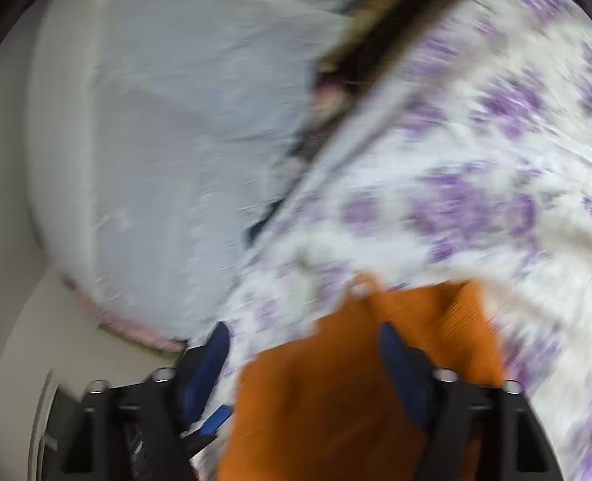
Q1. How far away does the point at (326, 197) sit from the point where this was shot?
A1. 28.1 centimeters.

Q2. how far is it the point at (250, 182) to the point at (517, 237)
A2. 53.2 centimeters.

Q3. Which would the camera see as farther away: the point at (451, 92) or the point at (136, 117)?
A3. The point at (136, 117).

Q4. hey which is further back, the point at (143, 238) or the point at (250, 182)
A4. The point at (143, 238).

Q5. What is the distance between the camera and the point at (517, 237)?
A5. 8.3 centimeters.

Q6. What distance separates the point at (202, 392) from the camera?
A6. 7.7 centimeters.

